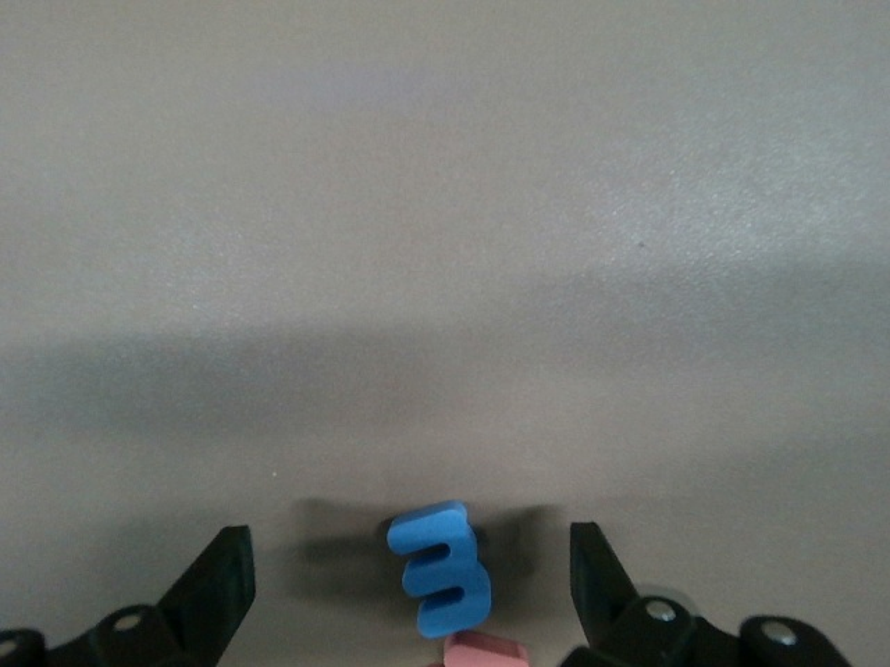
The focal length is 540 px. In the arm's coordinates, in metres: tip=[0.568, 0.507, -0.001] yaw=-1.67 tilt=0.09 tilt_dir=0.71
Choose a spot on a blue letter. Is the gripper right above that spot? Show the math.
Blue letter: pixel (441, 570)
Spot straight below the gripper: (412, 531)
Gap right in the image ≈ 0.009 m
Gap up in the image ≈ -0.010 m
Image right, in the arm's axes = (cos(yaw), sin(yaw)) = (cos(-1.67), sin(-1.67)) = (-0.099, -0.995)
Image up, in the arm's axes = (-sin(yaw), cos(yaw)) = (0.995, -0.099)
Move = gap right × image right + gap up × image up = 0.009 × (-0.099, -0.995) + (-0.010) × (0.995, -0.099) = (-0.011, -0.008) m
Target = tip + move = (0.568, 0.507) + (-0.011, -0.008) = (0.557, 0.499) m
Distance to move = √((-0.011)² + (-0.008)²) = 0.014 m
Lined up (within 0.02 m)? 0.014 < 0.02, so yes
